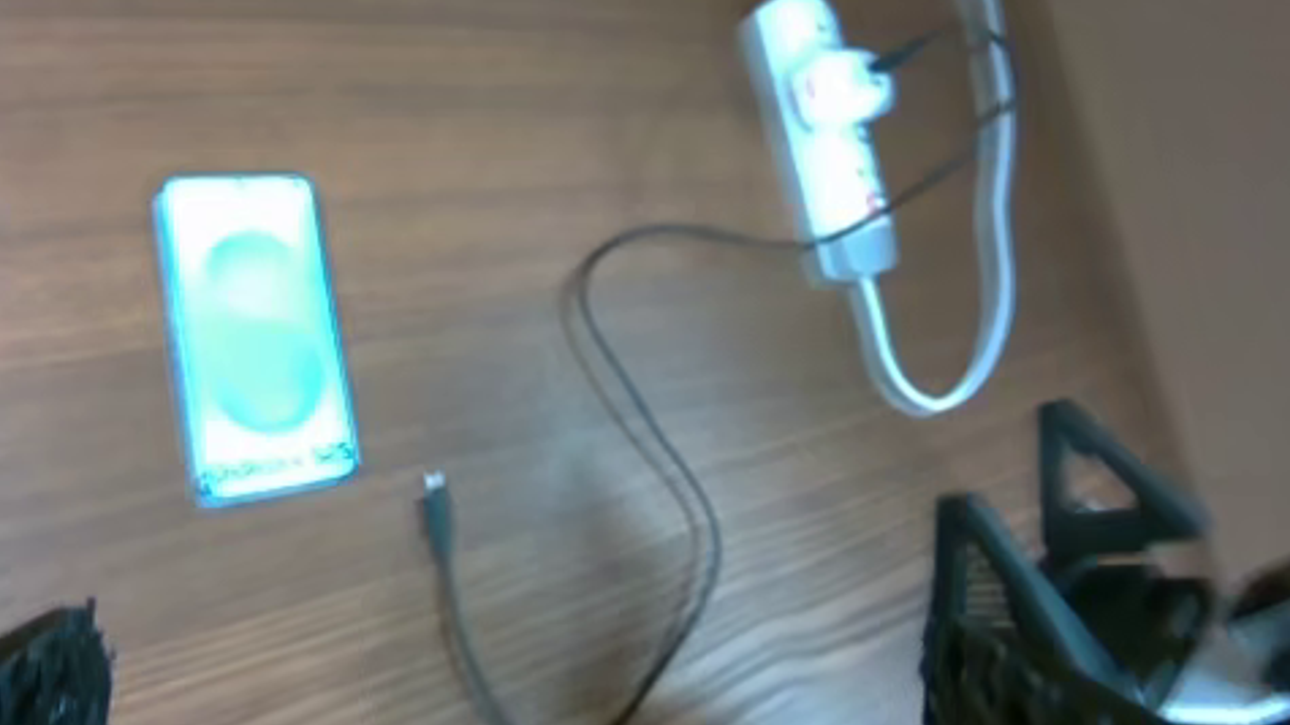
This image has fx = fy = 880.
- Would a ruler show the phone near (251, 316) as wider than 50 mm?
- Yes
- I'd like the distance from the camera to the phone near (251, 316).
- Approx. 39.9 cm
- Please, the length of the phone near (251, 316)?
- Approx. 14.8 cm
